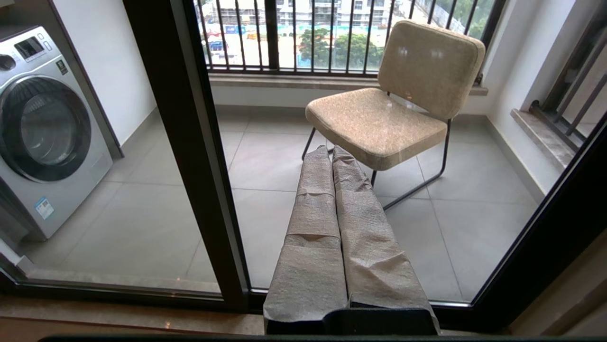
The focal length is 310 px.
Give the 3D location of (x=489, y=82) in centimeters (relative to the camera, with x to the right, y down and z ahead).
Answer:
(113.9, -60.1, 189.1)

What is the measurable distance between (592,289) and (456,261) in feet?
2.081

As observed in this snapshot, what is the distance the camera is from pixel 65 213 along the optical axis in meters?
1.451

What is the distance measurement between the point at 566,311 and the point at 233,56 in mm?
2048

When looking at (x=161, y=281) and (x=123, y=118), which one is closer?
(x=161, y=281)

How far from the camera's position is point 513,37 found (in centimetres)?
169.8

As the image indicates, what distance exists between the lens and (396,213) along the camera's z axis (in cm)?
149.3

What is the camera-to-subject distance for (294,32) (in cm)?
187.8

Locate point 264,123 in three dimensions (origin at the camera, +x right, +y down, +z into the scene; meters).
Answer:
(-0.256, -0.360, 2.001)

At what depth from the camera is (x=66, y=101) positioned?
1402mm

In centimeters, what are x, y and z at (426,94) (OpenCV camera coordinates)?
(58.3, -40.5, 147.1)

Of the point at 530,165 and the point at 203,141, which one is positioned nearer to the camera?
the point at 203,141

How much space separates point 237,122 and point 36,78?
39.85 inches

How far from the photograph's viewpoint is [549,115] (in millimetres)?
1550

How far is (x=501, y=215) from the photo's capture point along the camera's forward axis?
1.473m

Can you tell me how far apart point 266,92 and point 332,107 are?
2.209 ft

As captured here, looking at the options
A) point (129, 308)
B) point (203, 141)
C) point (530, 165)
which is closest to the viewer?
point (203, 141)

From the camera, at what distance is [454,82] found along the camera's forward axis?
1353 millimetres

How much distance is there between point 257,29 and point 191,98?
1.522m

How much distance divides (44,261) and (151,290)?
0.581m

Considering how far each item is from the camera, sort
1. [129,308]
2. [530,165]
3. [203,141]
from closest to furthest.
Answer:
1. [203,141]
2. [129,308]
3. [530,165]

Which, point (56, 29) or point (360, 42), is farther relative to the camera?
point (360, 42)

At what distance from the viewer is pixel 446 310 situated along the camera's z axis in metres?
1.106
